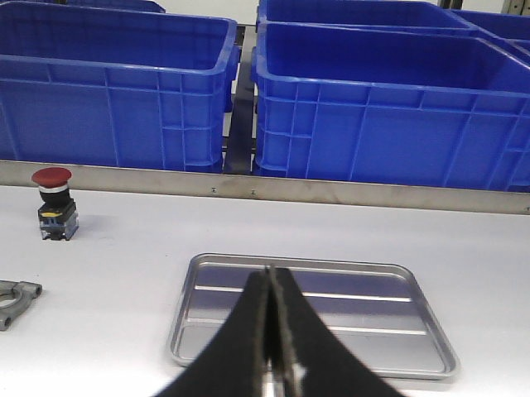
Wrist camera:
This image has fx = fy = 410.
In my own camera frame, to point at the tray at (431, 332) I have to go down.
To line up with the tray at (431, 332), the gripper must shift right.
